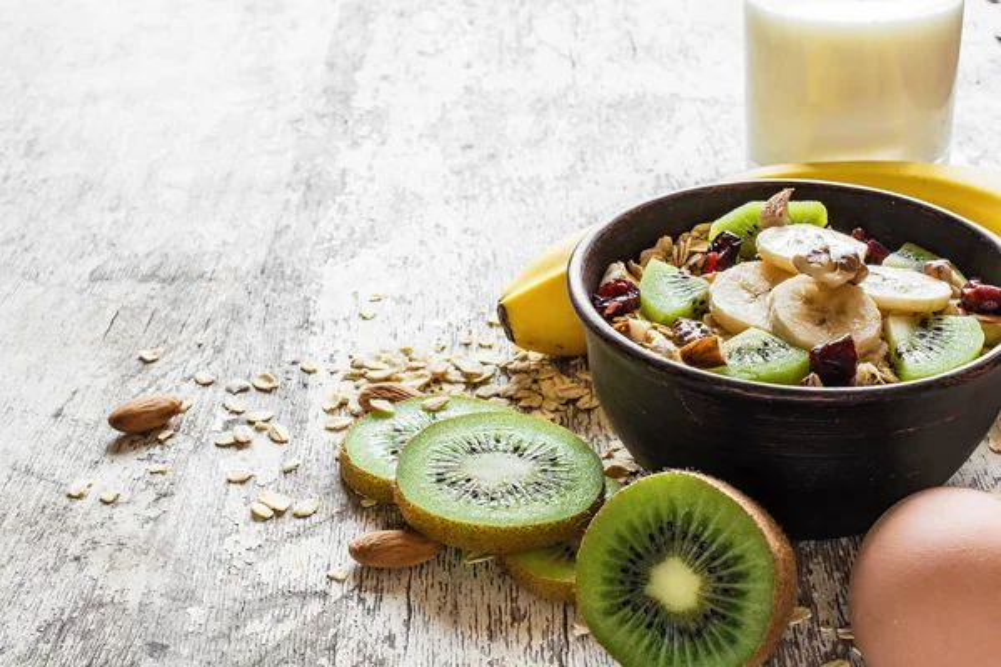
<question>Tell me if the almond at (x=392, y=549) is nearer to the camera than 100 cm.
A) Yes
B) No</question>
<answer>A) Yes</answer>
<question>Looking at this photo, what's the depth of the ripe yellow banana at (x=544, y=304)?
A) 120 cm
B) 58 cm
C) 14 cm
D) 28 cm</question>
<answer>B) 58 cm</answer>
<question>Okay, pixel (x=804, y=134) versus the green kiwi slice on table at (x=497, y=482): which one's closer to the camera?
A) pixel (x=804, y=134)
B) the green kiwi slice on table at (x=497, y=482)</question>
<answer>B) the green kiwi slice on table at (x=497, y=482)</answer>
<question>Please report how much more distance separates the camera from pixel (x=279, y=264) than from pixel (x=661, y=519).
A) 14 cm
B) 44 cm
C) 30 cm
D) 20 cm</question>
<answer>D) 20 cm</answer>
<question>What distance is the banana slice at (x=823, y=314) from the camera at?
A) 98 cm
B) 50 cm</question>
<answer>B) 50 cm</answer>
<question>Depth of pixel (x=774, y=479) from the viewer?
A) 70 cm
B) 24 cm
C) 49 cm
D) 35 cm</question>
<answer>C) 49 cm</answer>
